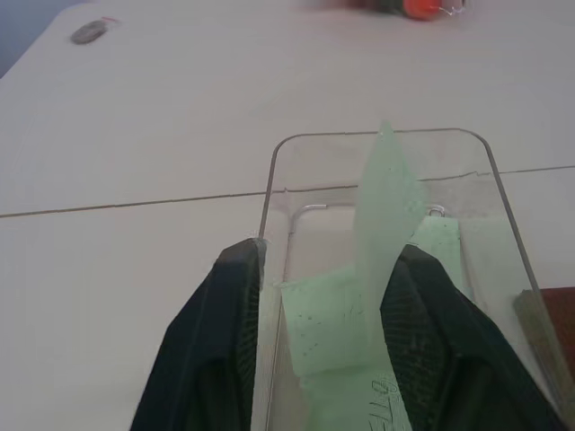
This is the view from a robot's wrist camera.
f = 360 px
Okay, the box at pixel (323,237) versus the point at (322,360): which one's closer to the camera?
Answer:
Should be the point at (322,360).
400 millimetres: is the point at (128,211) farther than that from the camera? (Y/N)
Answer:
N
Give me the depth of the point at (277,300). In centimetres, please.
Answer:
The depth is 18.3 centimetres.
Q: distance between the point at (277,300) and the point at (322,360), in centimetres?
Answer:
Straight line: 3.8 centimetres.
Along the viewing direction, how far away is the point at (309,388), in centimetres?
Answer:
15.4 centimetres from the camera.
